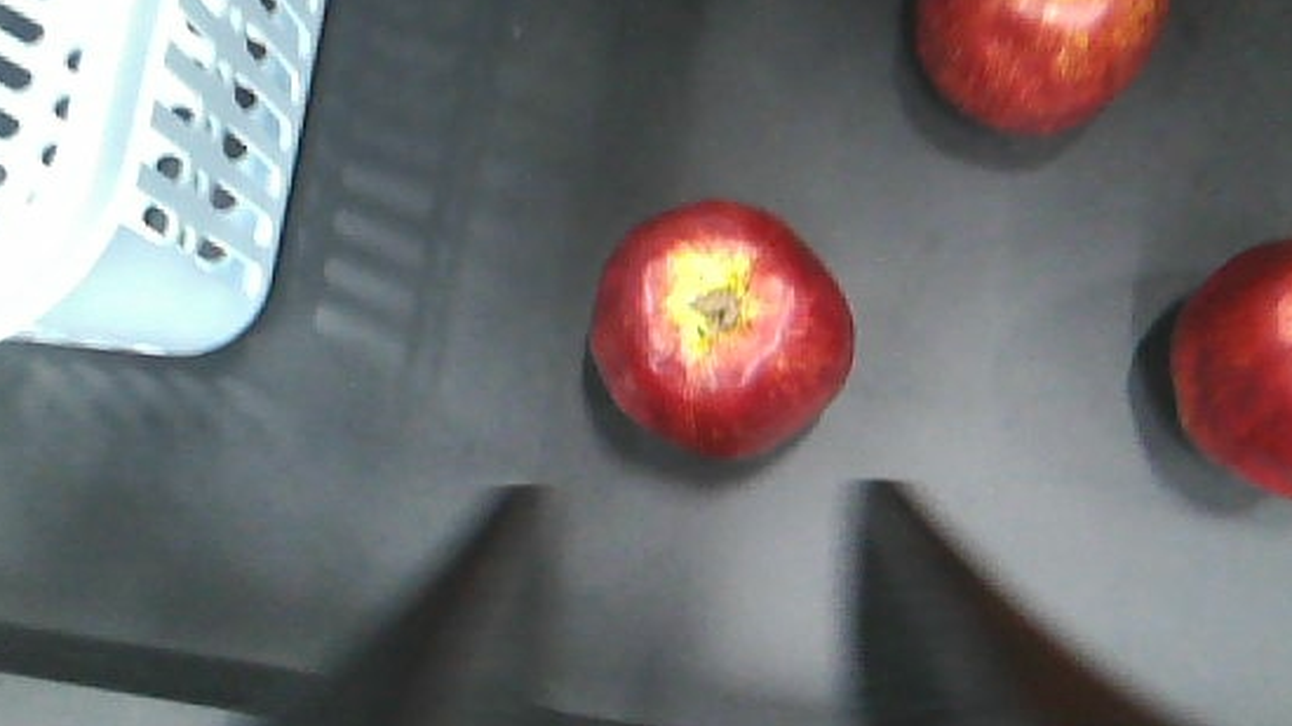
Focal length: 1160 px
Input: Jaw opening for the dark red apple at (724, 337)?
Output: approx. 7.2 centimeters
Input: distance from camera to the dark red apple at (724, 337)?
Output: approx. 30.4 centimeters
